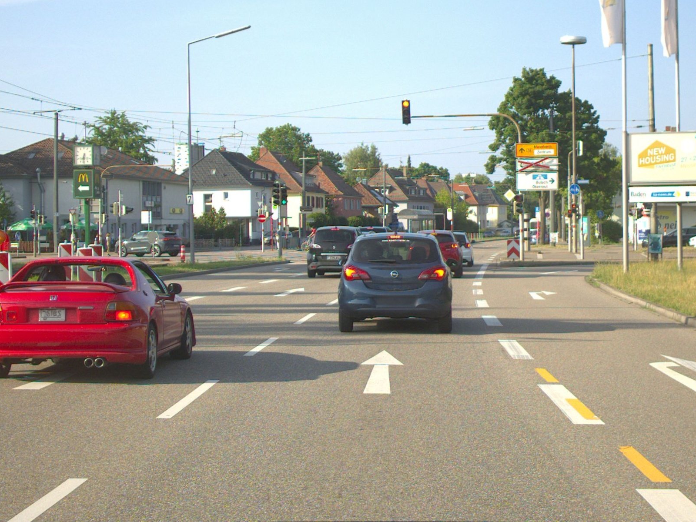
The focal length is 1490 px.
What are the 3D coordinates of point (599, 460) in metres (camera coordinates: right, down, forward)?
(1.69, 1.33, 9.97)

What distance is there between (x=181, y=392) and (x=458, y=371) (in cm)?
356

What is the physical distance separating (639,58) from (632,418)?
112 feet

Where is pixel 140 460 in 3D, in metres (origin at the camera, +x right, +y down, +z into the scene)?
(-1.35, 1.28, 9.72)

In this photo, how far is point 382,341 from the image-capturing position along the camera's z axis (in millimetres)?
19913

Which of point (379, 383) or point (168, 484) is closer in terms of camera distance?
point (168, 484)

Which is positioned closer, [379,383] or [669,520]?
[669,520]

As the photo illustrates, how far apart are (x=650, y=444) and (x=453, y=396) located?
126 inches

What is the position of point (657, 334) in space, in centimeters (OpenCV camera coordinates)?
(457, 108, 2193)

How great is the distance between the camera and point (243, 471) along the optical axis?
9.39 meters

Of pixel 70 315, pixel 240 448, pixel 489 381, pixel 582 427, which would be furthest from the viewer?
pixel 489 381

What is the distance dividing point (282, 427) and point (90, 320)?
319cm

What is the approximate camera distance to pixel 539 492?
865cm

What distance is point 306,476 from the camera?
30.4ft

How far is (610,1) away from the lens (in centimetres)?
4456

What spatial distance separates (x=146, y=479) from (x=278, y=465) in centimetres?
93

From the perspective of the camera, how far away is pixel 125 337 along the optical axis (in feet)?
45.5

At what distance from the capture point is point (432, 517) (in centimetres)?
790

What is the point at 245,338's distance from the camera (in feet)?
67.0

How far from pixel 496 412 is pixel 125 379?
4.21 metres

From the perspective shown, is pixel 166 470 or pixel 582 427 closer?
pixel 166 470

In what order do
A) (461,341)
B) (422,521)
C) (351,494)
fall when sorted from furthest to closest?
(461,341)
(351,494)
(422,521)

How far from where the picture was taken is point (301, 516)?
25.9ft
